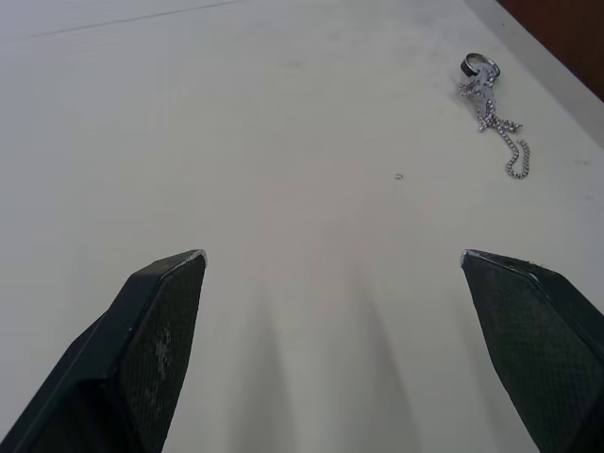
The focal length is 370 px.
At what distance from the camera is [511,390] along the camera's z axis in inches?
3.12

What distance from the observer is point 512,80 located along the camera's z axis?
0.211 metres

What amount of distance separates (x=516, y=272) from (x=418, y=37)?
214mm

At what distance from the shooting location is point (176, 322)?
78 mm

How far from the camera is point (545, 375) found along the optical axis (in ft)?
0.222

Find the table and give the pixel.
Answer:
(283, 142)

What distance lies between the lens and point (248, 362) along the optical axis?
5.32 inches

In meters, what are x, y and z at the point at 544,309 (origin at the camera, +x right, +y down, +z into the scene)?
(0.044, 0.015, 0.067)

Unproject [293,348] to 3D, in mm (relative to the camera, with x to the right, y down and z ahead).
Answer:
(-3, 45, 137)

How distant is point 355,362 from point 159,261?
0.260 ft

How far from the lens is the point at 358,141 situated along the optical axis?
19.4cm

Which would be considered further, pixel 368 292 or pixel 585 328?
pixel 368 292

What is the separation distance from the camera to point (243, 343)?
13.9 cm

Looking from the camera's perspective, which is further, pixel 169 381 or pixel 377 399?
pixel 377 399

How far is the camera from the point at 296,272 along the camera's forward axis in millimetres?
155

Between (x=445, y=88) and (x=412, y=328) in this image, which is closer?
(x=412, y=328)

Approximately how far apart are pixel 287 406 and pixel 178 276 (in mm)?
71

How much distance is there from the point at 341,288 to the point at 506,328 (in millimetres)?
74
